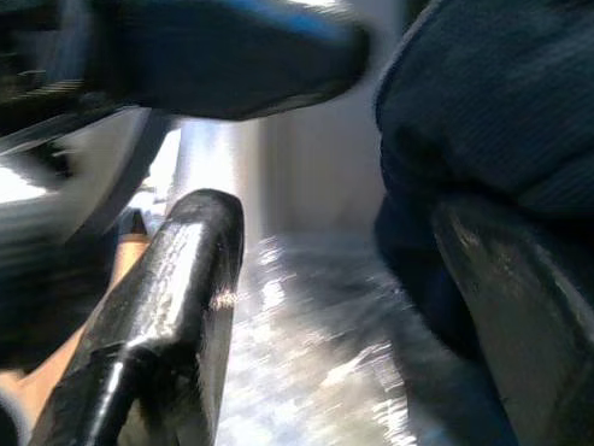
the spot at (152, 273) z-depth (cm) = 6.4
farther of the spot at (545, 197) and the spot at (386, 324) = spot at (386, 324)
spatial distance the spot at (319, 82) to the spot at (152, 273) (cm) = 5.4
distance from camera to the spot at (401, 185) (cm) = 10.9
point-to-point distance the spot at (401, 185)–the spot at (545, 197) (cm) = 4.0
